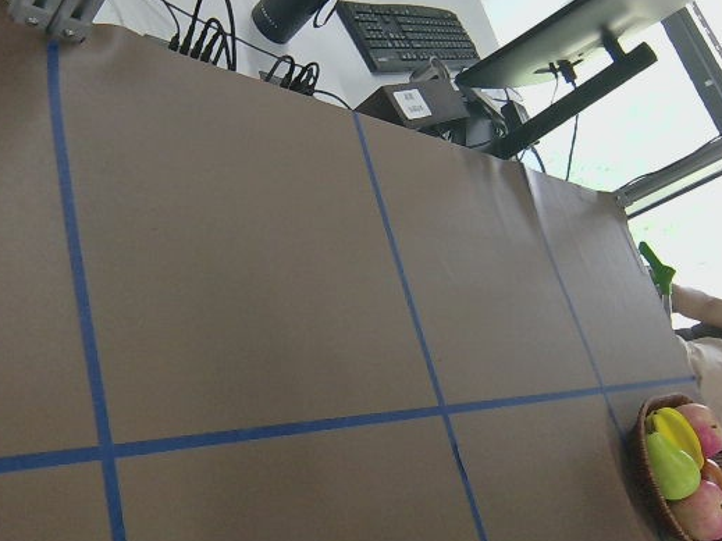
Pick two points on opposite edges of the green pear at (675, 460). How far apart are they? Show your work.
True size ≈ 5.3 cm
Edge pixels: (653, 472), (688, 454)
Size in the image = √((688 − 653)² + (472 − 454)²) = 39 px
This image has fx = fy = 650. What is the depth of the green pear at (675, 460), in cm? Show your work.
Depth = focal length × true size ÷ size in the image = 650 × 5.3 ÷ 39 = 88.3 cm
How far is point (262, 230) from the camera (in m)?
0.611
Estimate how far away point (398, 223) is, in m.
0.751
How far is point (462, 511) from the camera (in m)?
0.636
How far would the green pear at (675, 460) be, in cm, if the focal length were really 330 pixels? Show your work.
Depth = focal length × true size ÷ size in the image = 330 × 5.3 ÷ 39 = 44.8 cm
